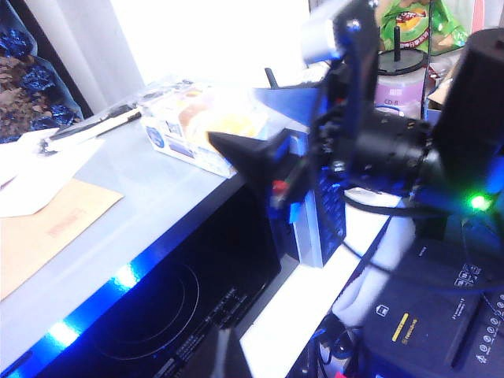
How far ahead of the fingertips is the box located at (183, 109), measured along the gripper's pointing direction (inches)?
10.4 in.
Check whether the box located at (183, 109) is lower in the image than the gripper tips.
No.
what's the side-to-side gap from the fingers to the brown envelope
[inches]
Left by 7.8 in.
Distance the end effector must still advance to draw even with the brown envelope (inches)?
7.8 in.
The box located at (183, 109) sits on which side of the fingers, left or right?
Left.
